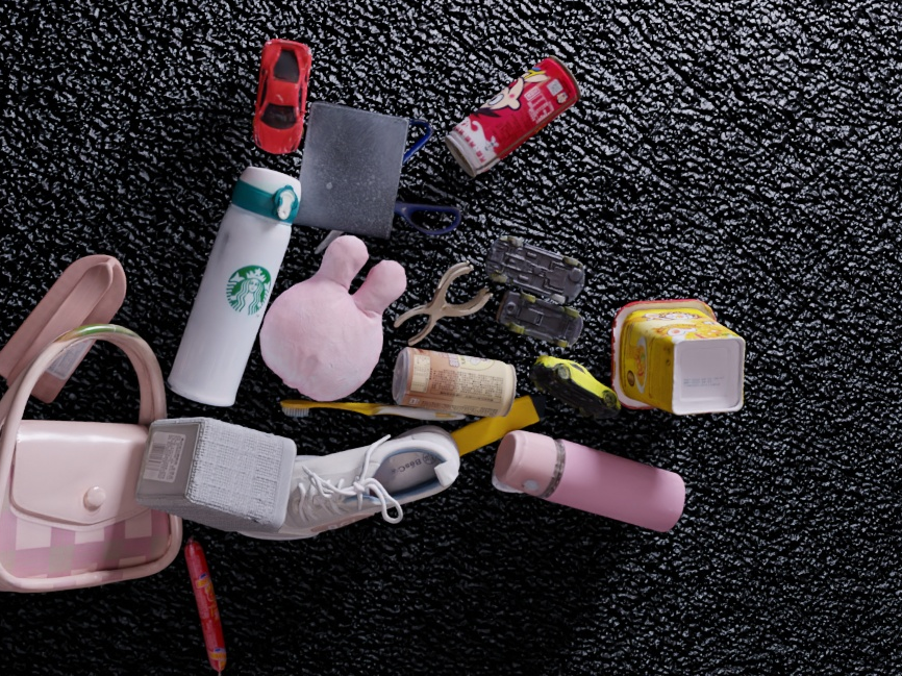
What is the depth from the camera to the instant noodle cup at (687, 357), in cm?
97.5
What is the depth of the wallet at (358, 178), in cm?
92.3
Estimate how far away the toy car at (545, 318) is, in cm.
98.5
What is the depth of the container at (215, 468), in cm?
88.1
